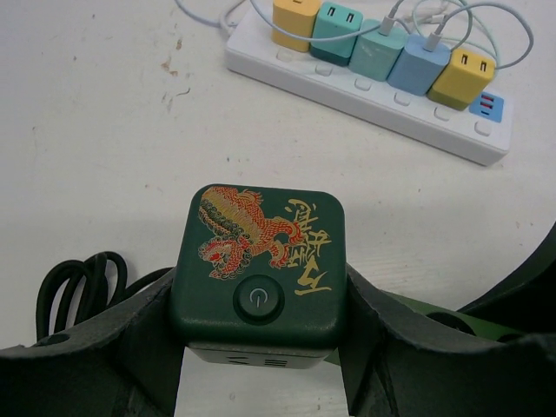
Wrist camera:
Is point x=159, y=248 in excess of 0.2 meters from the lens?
Yes
